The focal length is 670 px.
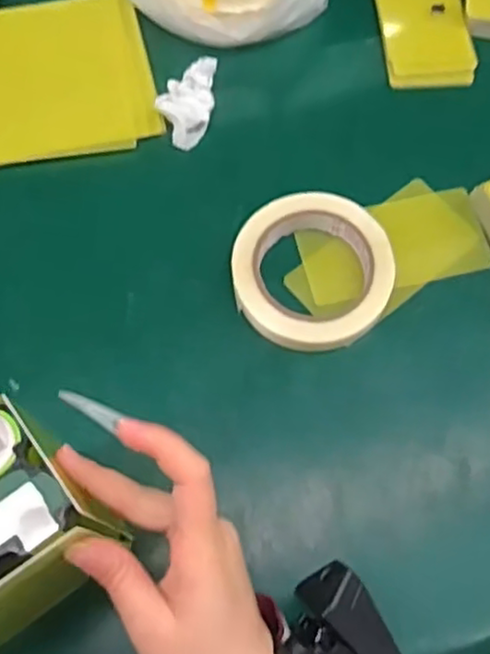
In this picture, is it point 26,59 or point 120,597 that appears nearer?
point 120,597

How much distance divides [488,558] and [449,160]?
0.978 feet

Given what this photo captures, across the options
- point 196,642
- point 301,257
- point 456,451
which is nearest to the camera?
point 196,642

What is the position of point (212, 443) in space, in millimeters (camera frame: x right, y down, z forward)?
(-21, 79, 451)

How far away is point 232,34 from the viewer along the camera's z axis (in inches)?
21.00

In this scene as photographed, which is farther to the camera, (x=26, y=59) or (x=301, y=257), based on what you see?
(x=26, y=59)

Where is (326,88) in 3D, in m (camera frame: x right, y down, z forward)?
(0.067, -0.194, 0.551)

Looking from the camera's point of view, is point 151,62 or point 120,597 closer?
point 120,597

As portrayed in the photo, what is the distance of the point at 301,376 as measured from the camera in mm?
462

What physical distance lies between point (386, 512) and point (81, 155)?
339 millimetres

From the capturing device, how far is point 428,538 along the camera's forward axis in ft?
1.374

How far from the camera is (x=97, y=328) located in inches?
18.80

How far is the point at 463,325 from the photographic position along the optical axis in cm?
46.9

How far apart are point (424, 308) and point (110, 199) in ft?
0.797

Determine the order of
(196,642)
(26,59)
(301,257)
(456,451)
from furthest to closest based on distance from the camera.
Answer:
1. (26,59)
2. (301,257)
3. (456,451)
4. (196,642)

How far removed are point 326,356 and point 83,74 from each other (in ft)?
0.963

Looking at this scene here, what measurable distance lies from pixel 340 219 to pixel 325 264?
35 millimetres

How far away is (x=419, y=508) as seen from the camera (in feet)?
1.394

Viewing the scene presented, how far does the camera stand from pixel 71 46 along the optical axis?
552 mm

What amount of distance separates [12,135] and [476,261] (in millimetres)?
359

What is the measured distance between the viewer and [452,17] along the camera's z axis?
554 mm

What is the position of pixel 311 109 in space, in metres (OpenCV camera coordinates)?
(0.054, -0.174, 0.546)

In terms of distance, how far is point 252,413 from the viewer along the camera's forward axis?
45.7cm
